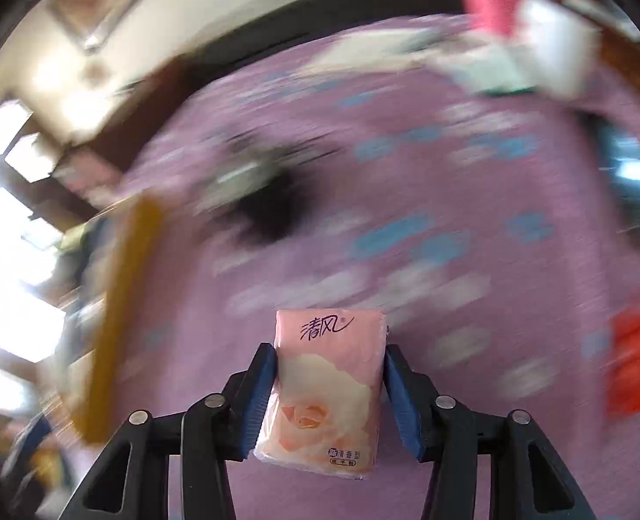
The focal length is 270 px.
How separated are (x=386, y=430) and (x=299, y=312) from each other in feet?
0.248

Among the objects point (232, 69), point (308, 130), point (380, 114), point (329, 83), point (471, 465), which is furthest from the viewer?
point (232, 69)

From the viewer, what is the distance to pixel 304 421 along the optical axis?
0.105m

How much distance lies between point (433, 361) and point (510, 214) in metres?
0.103

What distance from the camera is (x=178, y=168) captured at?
352mm

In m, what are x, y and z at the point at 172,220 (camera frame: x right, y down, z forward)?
(-0.175, -0.049, 0.281)

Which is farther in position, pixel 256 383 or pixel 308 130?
pixel 308 130

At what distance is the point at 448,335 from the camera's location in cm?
12.0

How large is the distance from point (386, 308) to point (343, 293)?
28 millimetres

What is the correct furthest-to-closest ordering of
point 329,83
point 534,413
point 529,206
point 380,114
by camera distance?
1. point 329,83
2. point 380,114
3. point 529,206
4. point 534,413

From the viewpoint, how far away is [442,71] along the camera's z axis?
0.740ft

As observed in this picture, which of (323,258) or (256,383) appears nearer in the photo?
(256,383)

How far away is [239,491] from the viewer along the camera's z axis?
11.4 cm

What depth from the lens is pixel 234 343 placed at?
6.60 inches

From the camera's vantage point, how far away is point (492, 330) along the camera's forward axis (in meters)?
0.112

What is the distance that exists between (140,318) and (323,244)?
0.675 ft

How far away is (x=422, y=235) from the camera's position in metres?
0.153

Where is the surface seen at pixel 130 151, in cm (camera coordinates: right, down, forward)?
(-101.0, -59.8, 107.6)

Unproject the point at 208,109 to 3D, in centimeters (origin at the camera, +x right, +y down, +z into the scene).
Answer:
(-23.6, -32.3, 46.5)

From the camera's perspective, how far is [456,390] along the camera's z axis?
106 mm

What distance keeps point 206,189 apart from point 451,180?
24.8cm

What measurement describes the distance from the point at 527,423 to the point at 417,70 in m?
0.349

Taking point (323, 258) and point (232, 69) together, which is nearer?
point (323, 258)
